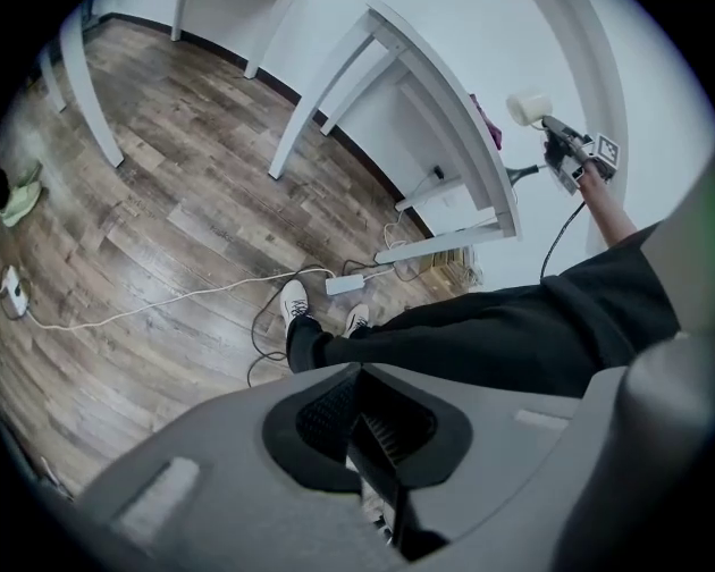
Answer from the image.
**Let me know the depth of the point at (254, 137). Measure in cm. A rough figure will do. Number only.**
59

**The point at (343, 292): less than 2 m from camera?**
Yep

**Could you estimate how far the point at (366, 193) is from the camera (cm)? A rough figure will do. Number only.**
102

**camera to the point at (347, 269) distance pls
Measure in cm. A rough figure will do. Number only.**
89

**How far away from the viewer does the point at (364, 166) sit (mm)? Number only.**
1015

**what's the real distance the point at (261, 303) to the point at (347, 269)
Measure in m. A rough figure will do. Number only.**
0.45

